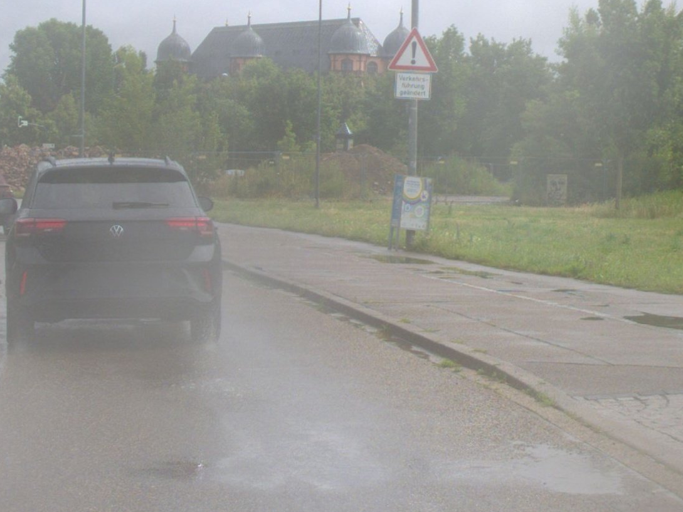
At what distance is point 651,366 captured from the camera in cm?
1459

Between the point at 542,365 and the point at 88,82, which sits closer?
the point at 542,365

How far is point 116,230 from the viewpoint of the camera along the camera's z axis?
16.6m

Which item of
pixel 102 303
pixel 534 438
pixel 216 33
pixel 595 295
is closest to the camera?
pixel 534 438

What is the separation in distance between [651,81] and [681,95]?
3.18 feet

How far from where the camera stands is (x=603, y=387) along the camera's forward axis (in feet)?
45.4

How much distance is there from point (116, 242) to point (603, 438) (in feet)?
18.6

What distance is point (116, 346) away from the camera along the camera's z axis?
1666 centimetres

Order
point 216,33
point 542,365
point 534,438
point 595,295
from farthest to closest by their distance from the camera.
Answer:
point 216,33
point 595,295
point 542,365
point 534,438

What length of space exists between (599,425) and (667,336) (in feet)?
15.9

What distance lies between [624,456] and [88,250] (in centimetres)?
647

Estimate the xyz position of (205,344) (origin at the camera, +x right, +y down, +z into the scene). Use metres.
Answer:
(-1.09, 0.70, 17.19)

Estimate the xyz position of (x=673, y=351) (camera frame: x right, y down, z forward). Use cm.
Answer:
(242, 69, 1579)

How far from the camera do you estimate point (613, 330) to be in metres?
17.9

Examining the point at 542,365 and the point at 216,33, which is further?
the point at 216,33

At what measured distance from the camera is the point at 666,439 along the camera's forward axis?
1164cm

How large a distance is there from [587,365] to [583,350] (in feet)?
3.56

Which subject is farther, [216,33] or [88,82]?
[216,33]

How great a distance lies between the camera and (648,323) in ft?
61.0

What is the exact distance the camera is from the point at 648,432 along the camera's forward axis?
1213 centimetres

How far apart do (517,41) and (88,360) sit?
20.3m

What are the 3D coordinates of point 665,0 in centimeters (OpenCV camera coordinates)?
(965, -760, 6433)

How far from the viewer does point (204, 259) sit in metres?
16.7
